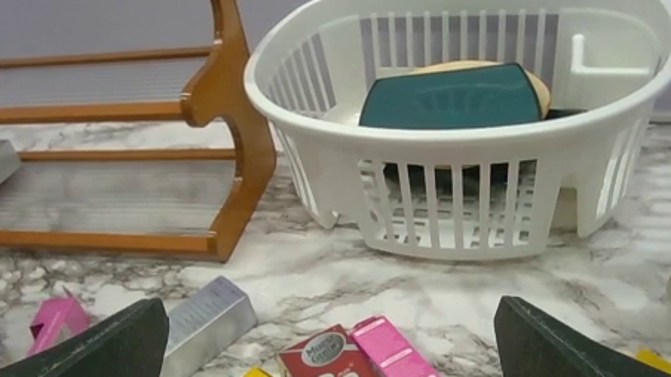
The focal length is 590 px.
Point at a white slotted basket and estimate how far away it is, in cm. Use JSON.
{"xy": [603, 39], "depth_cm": 63.2}
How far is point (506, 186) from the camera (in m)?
0.489
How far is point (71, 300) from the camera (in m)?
0.539
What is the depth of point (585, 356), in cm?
10.0
